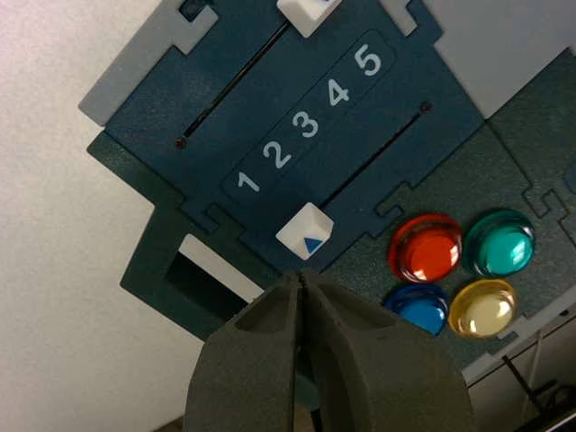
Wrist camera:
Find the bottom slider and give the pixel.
[305, 231]
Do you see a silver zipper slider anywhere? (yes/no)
No
